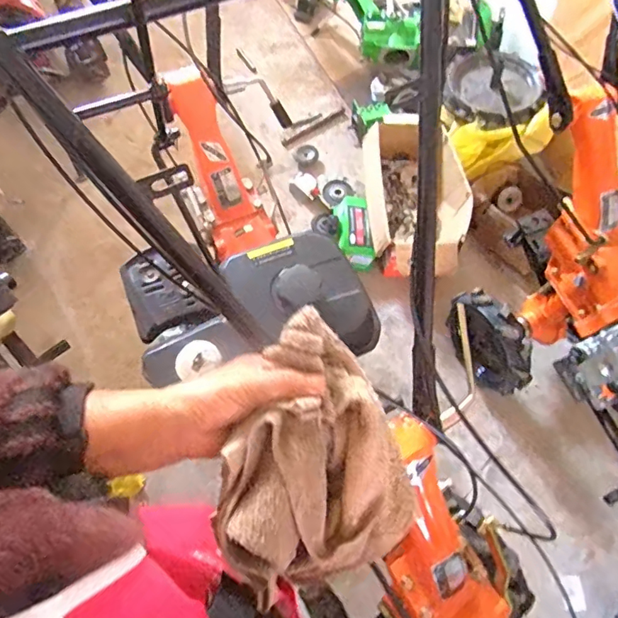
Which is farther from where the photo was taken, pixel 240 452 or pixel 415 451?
pixel 415 451

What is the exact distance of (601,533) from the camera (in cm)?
135.0

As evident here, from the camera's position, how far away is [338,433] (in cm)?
38.9

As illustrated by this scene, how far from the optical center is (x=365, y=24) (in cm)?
189.0

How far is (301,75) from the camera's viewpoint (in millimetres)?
2099

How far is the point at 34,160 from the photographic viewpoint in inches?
65.78

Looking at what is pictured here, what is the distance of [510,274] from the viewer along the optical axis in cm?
169.5

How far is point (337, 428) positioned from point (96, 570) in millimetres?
202

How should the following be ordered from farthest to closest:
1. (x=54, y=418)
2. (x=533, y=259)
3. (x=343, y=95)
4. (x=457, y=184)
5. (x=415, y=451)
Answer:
(x=343, y=95), (x=457, y=184), (x=533, y=259), (x=415, y=451), (x=54, y=418)

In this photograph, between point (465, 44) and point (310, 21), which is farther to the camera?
point (310, 21)

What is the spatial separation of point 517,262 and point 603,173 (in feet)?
2.132

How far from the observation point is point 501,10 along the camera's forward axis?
5.985 feet

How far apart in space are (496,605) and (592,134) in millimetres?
894

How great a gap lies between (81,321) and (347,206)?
937 millimetres

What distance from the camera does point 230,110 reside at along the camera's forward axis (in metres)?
1.009

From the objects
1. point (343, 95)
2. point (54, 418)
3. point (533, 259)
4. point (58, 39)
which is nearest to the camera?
point (54, 418)

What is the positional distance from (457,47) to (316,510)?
6.138 ft

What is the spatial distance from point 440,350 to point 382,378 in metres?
0.192

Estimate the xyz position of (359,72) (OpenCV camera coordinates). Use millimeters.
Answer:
(201, -951, 1989)

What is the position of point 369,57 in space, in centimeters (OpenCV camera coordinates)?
(23.8, -99.5, 195.6)

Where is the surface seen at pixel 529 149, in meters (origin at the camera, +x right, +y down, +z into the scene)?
(0.736, -0.532, 1.649)

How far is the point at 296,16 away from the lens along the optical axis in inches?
86.44

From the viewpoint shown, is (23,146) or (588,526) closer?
(588,526)
